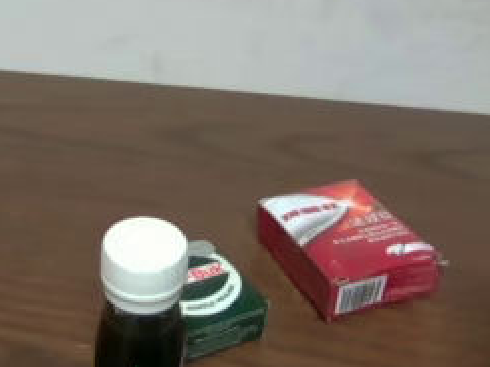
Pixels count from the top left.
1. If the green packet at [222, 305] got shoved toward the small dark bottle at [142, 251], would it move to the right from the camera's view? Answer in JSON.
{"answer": "no"}
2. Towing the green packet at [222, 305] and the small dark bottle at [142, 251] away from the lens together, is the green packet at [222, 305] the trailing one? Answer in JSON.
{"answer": "no"}
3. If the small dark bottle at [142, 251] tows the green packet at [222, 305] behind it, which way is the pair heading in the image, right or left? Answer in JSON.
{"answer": "left"}
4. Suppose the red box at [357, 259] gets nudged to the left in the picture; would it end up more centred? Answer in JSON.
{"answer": "yes"}
